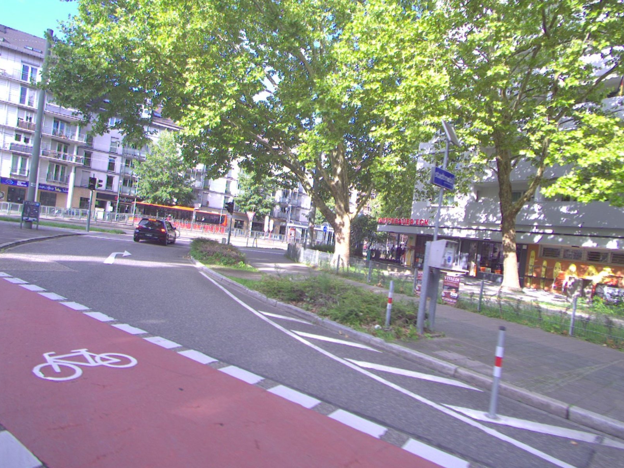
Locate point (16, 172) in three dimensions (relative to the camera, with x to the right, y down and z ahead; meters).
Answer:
(-36.42, -7.32, 48.89)

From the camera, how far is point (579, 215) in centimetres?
2130

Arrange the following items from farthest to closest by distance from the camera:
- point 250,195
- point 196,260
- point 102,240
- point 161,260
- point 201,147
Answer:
point 250,195, point 201,147, point 102,240, point 196,260, point 161,260

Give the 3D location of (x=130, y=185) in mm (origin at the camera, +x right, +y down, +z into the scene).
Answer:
(-27061, -6964, 58514)

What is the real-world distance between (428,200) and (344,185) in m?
11.4

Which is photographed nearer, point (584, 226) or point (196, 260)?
point (196, 260)

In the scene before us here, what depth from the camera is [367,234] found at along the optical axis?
34627 mm

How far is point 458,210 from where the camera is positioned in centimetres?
2833

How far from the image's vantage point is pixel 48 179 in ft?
170

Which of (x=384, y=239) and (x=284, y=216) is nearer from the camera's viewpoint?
(x=384, y=239)

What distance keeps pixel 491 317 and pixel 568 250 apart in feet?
66.9

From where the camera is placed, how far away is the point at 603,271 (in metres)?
20.3

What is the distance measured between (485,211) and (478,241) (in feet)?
6.92

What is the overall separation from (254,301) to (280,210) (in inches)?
2608

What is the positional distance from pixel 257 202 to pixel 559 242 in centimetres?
4912

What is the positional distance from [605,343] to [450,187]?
495 cm

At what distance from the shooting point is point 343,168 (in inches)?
805

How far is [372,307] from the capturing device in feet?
24.5

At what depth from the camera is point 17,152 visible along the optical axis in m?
48.6

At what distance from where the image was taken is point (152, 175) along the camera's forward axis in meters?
55.5

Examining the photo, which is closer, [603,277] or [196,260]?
[196,260]

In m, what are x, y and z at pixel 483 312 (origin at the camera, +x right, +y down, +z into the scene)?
(4.76, 2.09, 10.48)

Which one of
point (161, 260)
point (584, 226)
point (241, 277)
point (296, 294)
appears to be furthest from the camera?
point (584, 226)
